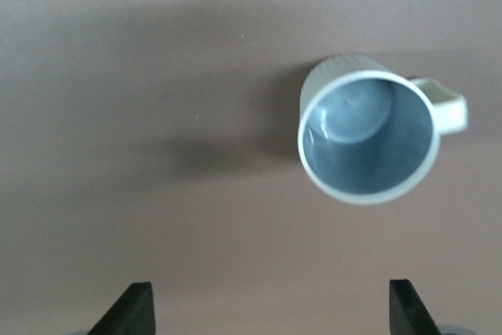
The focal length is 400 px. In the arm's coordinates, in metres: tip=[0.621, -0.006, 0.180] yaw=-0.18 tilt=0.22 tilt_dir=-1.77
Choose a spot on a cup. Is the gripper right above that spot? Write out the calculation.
Cup: pixel (373, 123)
Going straight down, the gripper lands at: (284, 139)
Error right in the image ~ 0.074 m
Error up in the image ~ 0.013 m
Image right, in the arm's axes = (cos(yaw), sin(yaw)) = (cos(-0.18), sin(-0.18)) = (0.984, -0.179)
Image up, in the arm's axes = (-sin(yaw), cos(yaw)) = (0.179, 0.984)
Move = error right * image right + error up * image up = 0.074 * (0.984, -0.179) + 0.013 * (0.179, 0.984) = (0.075, 0.000) m
Goal = tip + move = (0.621, -0.006) + (0.075, 0.000) = (0.696, -0.006) m
Length of the move = sqrt(0.075**2 + 0.000**2) = 0.075 m
Lined up (within 0.02 m)? 0.075 >= 0.02, so no
